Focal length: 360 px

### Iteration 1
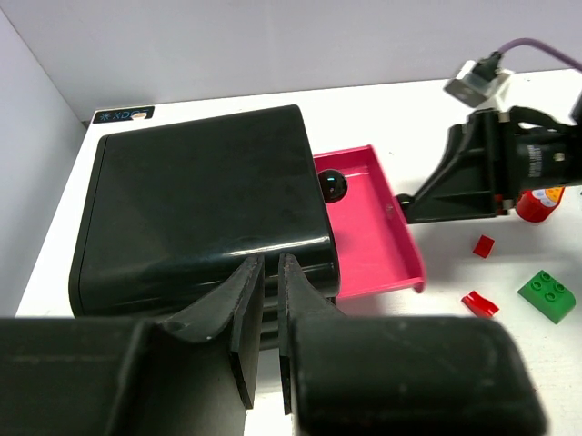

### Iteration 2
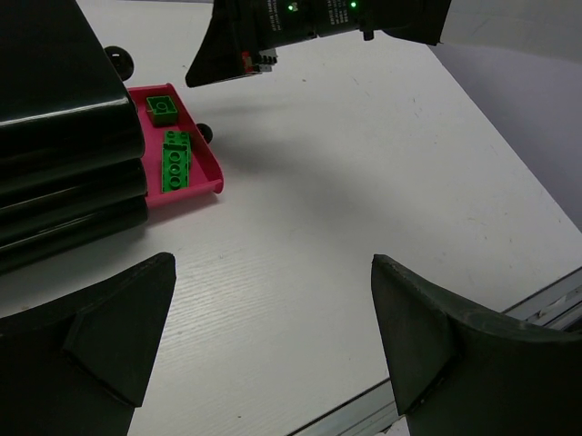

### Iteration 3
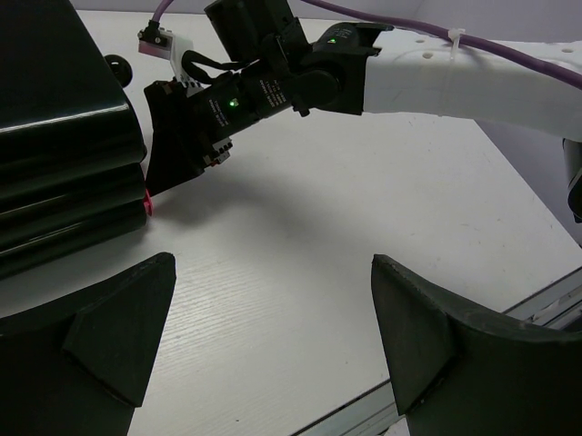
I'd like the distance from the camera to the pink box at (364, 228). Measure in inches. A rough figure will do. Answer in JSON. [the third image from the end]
{"value_in": 15}

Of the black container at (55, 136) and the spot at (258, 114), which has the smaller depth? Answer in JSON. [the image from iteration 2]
{"value": "black container at (55, 136)"}

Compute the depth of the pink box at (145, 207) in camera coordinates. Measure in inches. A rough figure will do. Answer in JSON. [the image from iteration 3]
{"value_in": 16}

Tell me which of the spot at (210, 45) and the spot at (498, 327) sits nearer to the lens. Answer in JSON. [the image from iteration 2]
{"value": "spot at (498, 327)"}

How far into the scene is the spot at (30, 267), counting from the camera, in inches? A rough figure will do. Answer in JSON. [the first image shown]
{"value_in": 20}

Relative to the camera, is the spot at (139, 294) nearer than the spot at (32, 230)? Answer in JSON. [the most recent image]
{"value": true}

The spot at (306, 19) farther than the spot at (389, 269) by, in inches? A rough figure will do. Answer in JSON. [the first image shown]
{"value_in": 7}

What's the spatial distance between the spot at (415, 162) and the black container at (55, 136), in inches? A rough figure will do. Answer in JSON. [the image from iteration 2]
{"value_in": 21}

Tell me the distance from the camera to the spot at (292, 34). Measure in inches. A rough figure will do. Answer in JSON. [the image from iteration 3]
{"value_in": 12}

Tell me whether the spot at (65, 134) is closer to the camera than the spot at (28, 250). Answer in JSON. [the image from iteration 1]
{"value": false}

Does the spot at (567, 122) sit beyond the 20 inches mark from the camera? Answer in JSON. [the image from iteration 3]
{"value": false}

